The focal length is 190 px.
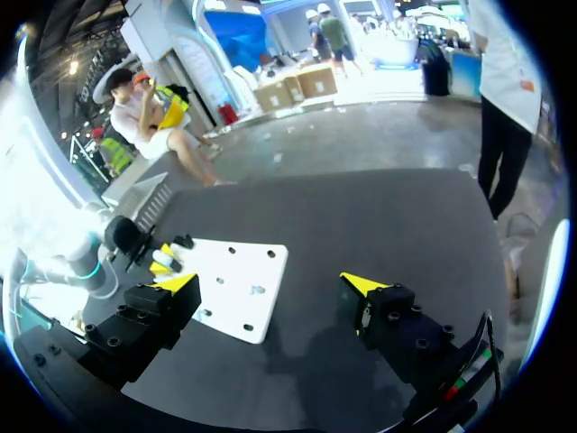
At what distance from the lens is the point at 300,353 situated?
7.44 inches

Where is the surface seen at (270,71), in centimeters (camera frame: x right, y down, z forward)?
(-13.7, -265.4, 295.5)

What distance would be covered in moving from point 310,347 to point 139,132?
1.488 m

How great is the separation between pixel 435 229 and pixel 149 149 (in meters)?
1.557

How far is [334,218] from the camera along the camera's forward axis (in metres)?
0.306

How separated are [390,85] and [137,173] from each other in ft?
10.920

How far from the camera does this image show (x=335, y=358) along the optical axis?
17.0 cm

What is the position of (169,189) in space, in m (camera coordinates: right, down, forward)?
(-0.374, -0.071, 0.584)

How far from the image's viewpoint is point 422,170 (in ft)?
0.926

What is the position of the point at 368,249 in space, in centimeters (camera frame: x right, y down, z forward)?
(13.0, 5.6, 24.8)

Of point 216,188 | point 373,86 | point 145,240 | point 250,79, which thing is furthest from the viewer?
point 250,79

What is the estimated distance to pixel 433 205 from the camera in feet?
0.771

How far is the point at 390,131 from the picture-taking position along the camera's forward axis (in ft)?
5.049

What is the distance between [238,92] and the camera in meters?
2.893

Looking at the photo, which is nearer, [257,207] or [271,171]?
[257,207]

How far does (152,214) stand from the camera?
1.717ft

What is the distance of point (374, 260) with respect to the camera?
23.3 centimetres

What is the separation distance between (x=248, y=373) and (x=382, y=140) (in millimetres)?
1878

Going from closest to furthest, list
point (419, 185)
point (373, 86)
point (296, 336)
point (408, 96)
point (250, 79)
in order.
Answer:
point (296, 336) → point (419, 185) → point (408, 96) → point (373, 86) → point (250, 79)

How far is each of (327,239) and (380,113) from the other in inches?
89.48

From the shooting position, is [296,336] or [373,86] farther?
[373,86]

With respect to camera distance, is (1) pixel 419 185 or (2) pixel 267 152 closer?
(1) pixel 419 185

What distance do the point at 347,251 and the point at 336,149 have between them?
1594mm
